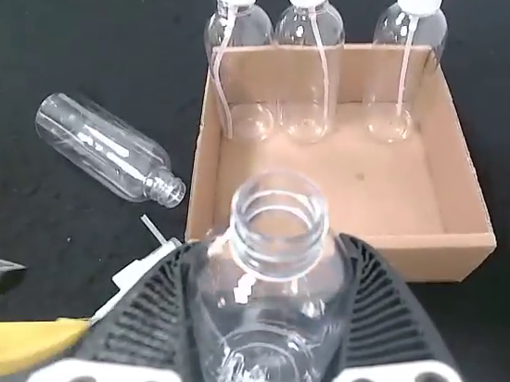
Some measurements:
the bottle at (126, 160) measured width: 41 mm
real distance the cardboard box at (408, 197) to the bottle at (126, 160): 175 mm
